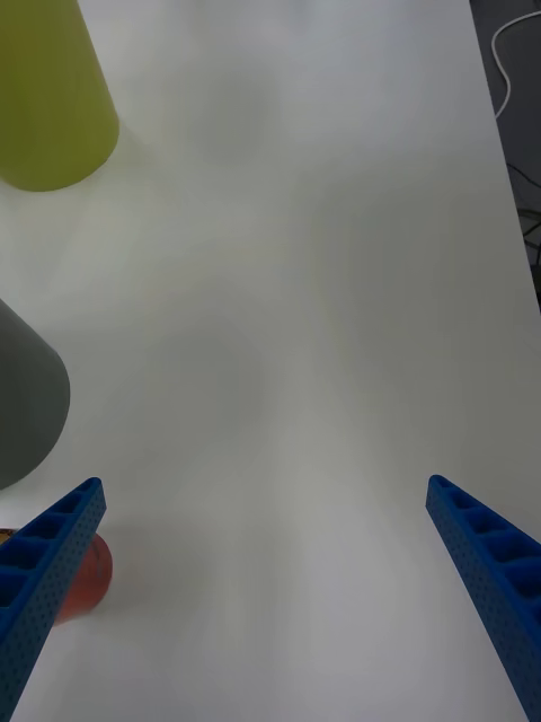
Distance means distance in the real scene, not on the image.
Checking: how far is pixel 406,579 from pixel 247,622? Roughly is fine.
13 cm

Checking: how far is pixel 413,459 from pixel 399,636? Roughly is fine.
13 cm

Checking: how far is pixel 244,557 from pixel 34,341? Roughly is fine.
25 cm

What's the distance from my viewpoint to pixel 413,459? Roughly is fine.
37 cm

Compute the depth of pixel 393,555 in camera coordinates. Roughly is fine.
34 cm

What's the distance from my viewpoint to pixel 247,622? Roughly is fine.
33 cm

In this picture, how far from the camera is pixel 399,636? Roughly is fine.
32 cm

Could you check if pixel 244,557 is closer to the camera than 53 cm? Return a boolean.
true

